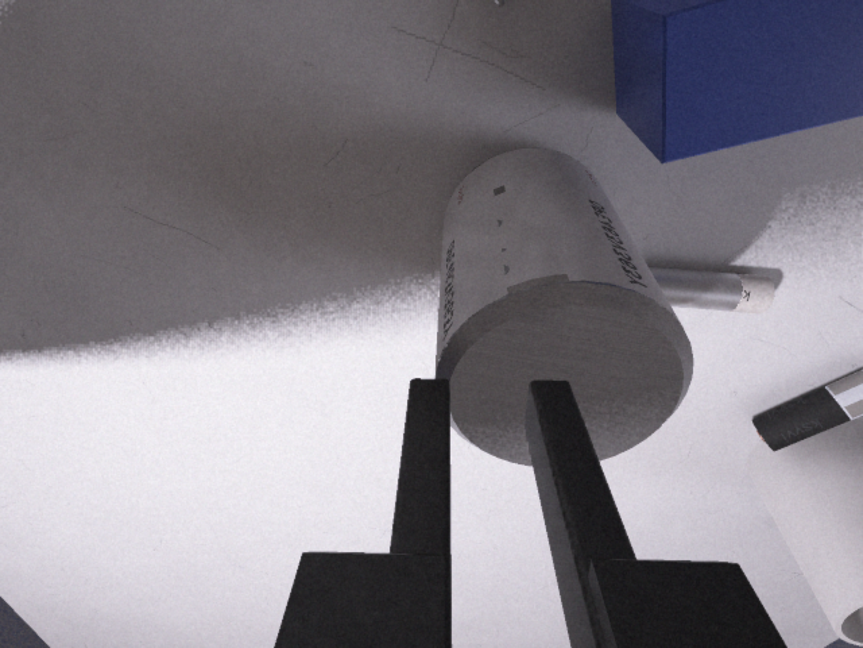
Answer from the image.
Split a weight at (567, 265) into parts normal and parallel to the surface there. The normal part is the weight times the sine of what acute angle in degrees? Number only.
0
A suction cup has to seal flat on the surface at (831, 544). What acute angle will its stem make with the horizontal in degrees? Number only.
0
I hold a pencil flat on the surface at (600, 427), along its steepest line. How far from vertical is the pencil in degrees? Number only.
90
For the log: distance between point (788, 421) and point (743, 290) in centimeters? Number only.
10.7
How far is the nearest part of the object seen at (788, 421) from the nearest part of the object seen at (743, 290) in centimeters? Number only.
8.3
